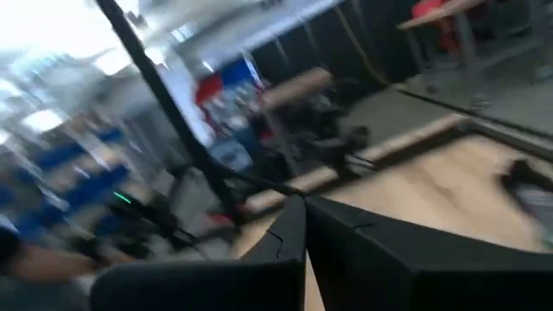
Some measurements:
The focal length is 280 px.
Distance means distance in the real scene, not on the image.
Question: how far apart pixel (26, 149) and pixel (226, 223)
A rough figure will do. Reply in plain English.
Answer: I'd say 2.8m.

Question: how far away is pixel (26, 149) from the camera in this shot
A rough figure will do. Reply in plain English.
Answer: Somewhere near 2.6m.

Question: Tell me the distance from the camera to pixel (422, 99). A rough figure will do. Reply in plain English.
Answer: Close to 3.3m.

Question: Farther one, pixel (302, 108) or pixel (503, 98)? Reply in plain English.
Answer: That's pixel (503, 98).

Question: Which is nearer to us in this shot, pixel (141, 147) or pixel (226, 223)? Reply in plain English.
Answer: Pixel (226, 223) is nearer.

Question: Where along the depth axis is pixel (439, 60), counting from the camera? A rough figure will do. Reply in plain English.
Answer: Pixel (439, 60) sits about 3.5m away.

